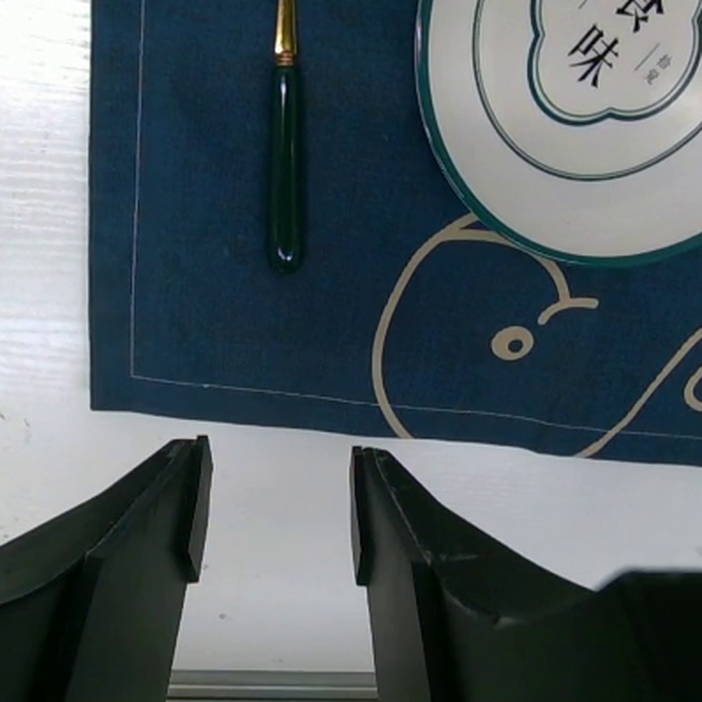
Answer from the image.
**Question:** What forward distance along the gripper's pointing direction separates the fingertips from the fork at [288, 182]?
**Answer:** 16.2 cm or so.

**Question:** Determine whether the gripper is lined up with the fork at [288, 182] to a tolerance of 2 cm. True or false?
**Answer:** False

